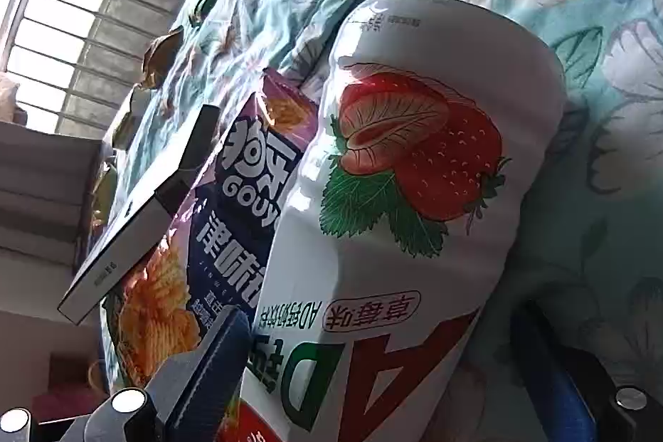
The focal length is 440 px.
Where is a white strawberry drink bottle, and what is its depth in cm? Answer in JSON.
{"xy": [441, 105], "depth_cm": 9.1}
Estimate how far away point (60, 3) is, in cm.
159.0
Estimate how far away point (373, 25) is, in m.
0.09
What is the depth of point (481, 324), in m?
0.13
